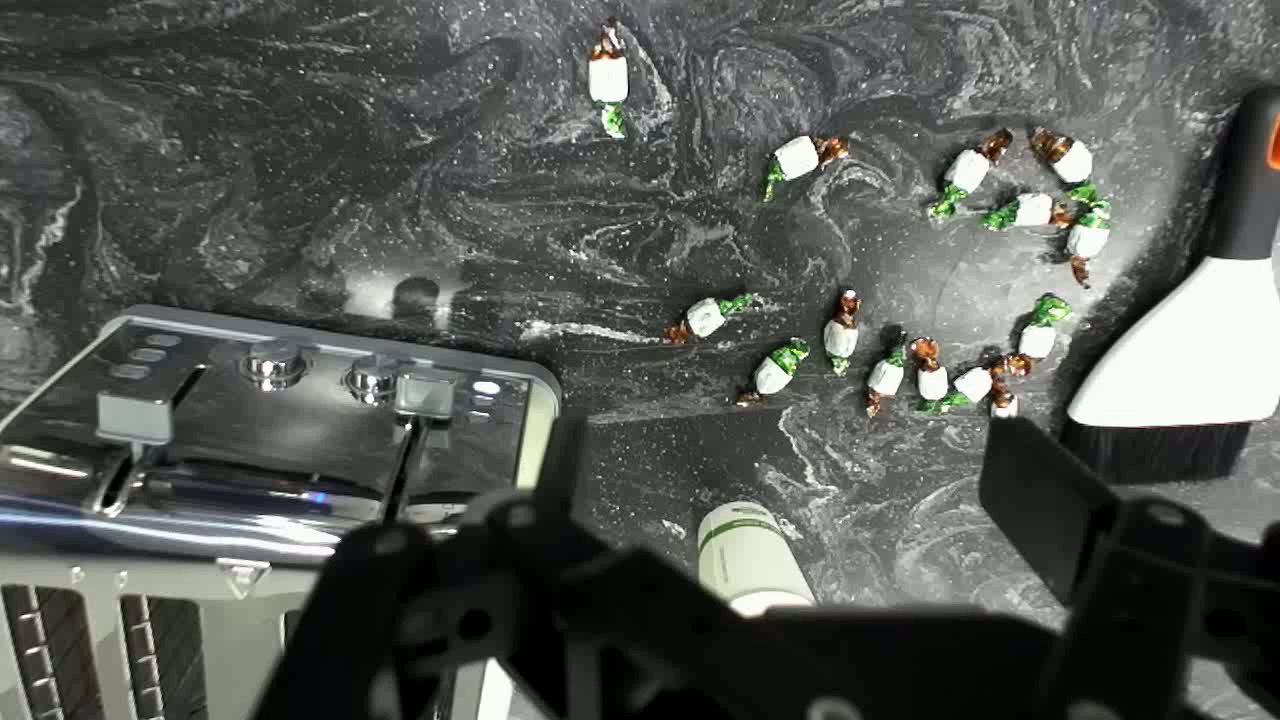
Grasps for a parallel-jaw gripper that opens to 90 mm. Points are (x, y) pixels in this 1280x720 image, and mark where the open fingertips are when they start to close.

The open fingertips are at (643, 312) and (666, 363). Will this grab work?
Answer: No

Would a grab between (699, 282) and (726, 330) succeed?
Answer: Yes

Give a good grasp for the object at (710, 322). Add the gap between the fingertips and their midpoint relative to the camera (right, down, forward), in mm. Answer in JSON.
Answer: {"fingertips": [[689, 287], [719, 334]], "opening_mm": 40, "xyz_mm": [39, -34, 479]}

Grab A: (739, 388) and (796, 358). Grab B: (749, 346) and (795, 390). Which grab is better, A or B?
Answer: B

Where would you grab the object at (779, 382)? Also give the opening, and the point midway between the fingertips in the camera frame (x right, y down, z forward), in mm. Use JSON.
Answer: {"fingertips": [[761, 345], [795, 382]], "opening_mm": 40, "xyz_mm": [91, 1, 502]}

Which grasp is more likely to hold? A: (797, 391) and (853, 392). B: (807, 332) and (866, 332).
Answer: B

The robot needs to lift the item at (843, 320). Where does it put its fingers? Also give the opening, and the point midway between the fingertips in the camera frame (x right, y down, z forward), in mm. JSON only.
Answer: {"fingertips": [[809, 329], [864, 333]], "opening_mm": 38, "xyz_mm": [129, -21, 494]}

